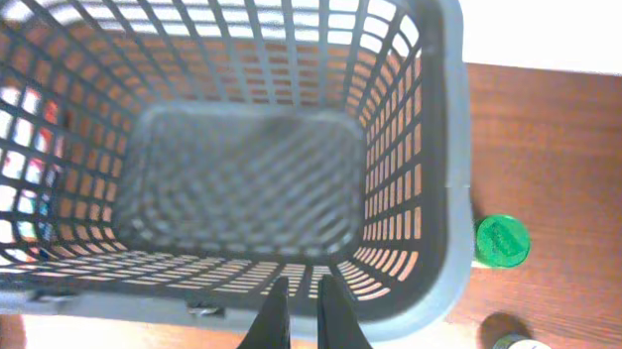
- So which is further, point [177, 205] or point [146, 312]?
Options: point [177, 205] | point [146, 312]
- point [177, 205]
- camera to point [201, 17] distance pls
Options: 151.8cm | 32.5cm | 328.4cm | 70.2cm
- 32.5cm
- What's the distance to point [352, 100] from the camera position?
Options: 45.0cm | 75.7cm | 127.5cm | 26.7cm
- 45.0cm
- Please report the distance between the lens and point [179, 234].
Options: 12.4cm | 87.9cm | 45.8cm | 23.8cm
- 45.8cm
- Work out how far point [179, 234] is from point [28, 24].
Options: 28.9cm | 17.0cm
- 28.9cm
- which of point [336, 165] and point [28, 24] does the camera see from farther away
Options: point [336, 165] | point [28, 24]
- point [336, 165]
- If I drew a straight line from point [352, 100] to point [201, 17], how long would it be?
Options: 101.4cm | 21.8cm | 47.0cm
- 21.8cm
